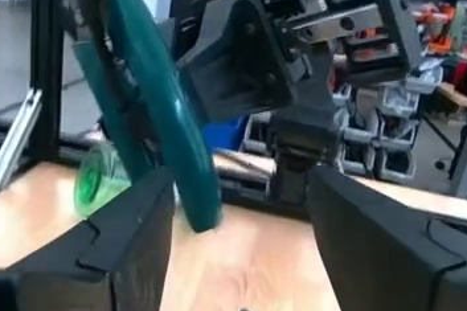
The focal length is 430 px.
For the next grasp on the green bottle, shift left or shift right?
The green bottle? left.
How far away along the pointing direction is the green bottle from the gripper fingertips in centimeters?
Close to 32.0 cm.
